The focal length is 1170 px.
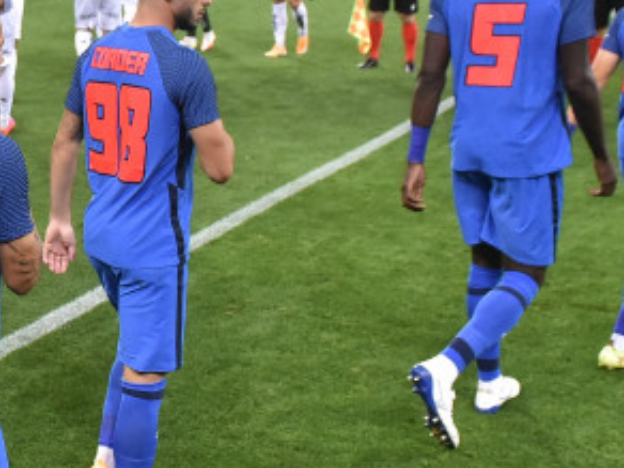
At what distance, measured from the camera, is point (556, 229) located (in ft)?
17.4

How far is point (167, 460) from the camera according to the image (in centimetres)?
505

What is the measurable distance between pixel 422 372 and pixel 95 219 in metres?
1.55

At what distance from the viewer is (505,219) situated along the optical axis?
522cm

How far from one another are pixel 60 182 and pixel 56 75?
9.12m

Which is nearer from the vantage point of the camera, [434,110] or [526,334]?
[434,110]

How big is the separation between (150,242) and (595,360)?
2914mm

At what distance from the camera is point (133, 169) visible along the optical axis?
4.12 m

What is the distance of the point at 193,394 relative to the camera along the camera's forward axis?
5.69 m

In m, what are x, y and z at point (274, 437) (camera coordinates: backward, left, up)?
(-5.25, 0.17, -0.92)

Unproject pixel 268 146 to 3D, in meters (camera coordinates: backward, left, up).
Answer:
(-10.24, 0.38, 0.76)

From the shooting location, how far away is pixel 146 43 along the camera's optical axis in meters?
4.05

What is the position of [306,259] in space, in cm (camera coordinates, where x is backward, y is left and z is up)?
(-752, 4, -17)

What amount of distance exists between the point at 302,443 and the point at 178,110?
1.82 meters

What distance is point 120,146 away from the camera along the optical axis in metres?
4.12

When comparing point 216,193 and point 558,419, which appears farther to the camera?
point 216,193

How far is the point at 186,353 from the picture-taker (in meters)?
6.09

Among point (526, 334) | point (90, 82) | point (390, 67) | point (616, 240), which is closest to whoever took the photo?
point (90, 82)

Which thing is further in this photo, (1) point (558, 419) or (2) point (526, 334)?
(2) point (526, 334)

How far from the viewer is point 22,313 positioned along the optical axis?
264 inches

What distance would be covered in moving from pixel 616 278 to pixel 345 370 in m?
2.21

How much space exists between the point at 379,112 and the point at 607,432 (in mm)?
6645

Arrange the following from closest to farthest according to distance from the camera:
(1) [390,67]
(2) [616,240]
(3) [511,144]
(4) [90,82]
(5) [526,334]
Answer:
1. (4) [90,82]
2. (3) [511,144]
3. (5) [526,334]
4. (2) [616,240]
5. (1) [390,67]
